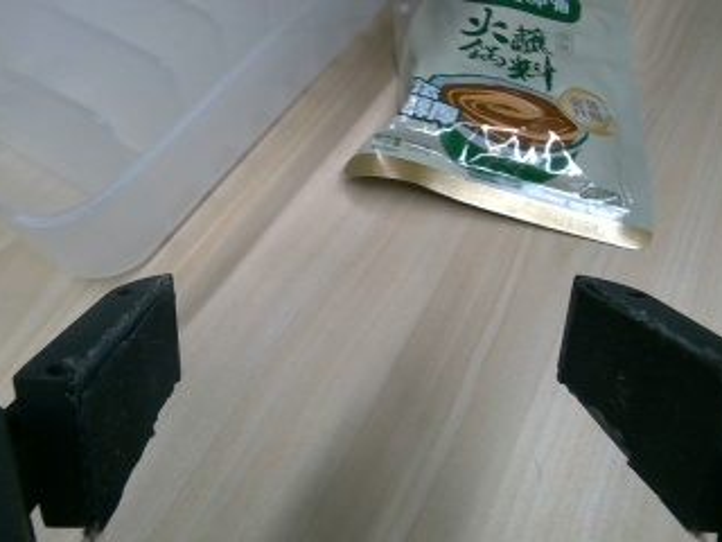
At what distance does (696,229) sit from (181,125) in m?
0.199

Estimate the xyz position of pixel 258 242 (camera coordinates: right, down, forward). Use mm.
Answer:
(-40, -11, 189)

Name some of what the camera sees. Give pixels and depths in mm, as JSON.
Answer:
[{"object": "tray", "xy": [77, 125], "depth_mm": 160}]

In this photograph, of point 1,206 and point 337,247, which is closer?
point 1,206

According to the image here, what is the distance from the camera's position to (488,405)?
0.164 meters

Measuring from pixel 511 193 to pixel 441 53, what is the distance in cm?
7.7

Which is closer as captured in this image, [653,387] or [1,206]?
[653,387]

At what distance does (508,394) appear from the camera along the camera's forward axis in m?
0.166

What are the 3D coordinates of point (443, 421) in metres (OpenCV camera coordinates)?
(0.026, 0.049, 0.161)

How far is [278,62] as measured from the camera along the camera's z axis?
0.612ft

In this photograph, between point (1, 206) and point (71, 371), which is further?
point (1, 206)

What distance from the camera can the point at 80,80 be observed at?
226 mm

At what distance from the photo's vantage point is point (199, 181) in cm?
17.8

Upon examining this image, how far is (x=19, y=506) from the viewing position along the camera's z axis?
0.046 metres

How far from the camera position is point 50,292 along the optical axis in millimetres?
173

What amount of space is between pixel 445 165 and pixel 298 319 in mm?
85

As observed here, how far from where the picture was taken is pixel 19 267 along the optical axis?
0.581 ft

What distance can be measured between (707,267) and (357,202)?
13.6 centimetres
